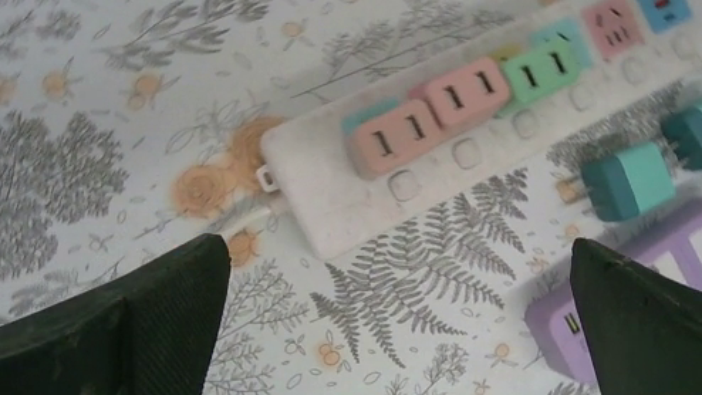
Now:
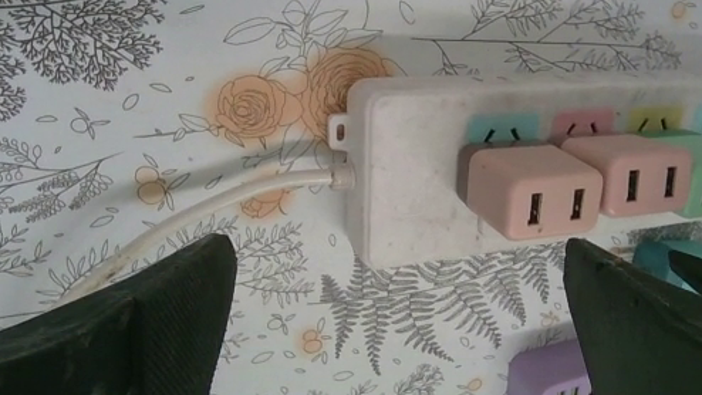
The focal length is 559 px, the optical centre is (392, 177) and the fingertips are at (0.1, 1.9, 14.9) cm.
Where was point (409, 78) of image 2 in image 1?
[293, 118]
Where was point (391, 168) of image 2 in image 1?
[300, 178]
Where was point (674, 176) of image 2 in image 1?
[486, 78]
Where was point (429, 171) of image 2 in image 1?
[331, 169]
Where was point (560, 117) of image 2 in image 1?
[413, 92]
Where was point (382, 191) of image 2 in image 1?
[302, 197]
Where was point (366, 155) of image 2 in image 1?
[279, 177]
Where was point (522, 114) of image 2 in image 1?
[380, 102]
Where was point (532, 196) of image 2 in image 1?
[376, 135]
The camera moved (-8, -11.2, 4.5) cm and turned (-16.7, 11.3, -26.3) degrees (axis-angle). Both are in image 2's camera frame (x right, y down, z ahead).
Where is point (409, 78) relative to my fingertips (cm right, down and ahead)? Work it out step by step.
Match in image 1: (293, 118)
Lens distortion: small
With the camera's turn undone = (293, 118) rotated by (16.7, -11.3, 26.3) degrees = (245, -132)
Disparity in y = -132 - 78 = -210 px
Pixels from centre = -132 - 177 = -309 px
Depth = (focal length * move down - pixels from centre * move ahead) / disparity = (559 * (-11.2) - (-309) * 4.5) / (-210) = (-6260.8 - (-1390.5)) / (-210) = -4870.3 / (-210) = 23.2 cm
Right of the camera = (x - centre x) * depth / focal length = (409 - 392) * 23.2 / 559 = 0.7 cm
Down from the camera = (y - centre y) * depth / focal length = (78 - 177) * 23.2 / 559 = -4.1 cm
Offset = (right, down, depth) - fingertips = (0.7, -4.1, 23.2) - (0.1, 1.9, 14.9) = (0.6, -6.0, 8.3) cm
Is that point where the fingertips would close? no
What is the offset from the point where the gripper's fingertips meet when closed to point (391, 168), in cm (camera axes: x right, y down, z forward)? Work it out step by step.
Match in image 1: (300, 178)
Lens distortion: small
With the camera's turn undone = (300, 178) rotated by (16.7, -11.3, 26.3) degrees = (226, -62)
Disparity in y = -62 - 168 = -230 px
Pixels from centre = -62 - 177 = -239 px
Depth = (focal length * move down - pixels from centre * move ahead) / disparity = (559 * (-11.2) - (-239) * 4.5) / (-230) = (-6260.8 - (-1075.5)) / (-230) = -5185.3 / (-230) = 22.5 cm
Right of the camera = (x - centre x) * depth / focal length = (391 - 392) * 22.5 / 559 = 0.0 cm
Down from the camera = (y - centre y) * depth / focal length = (168 - 177) * 22.5 / 559 = -0.4 cm
Offset = (right, down, depth) - fingertips = (0.0, -0.4, 22.5) - (0.1, 1.9, 14.9) = (-0.1, -2.3, 7.6) cm
Is that point where the fingertips would close? no
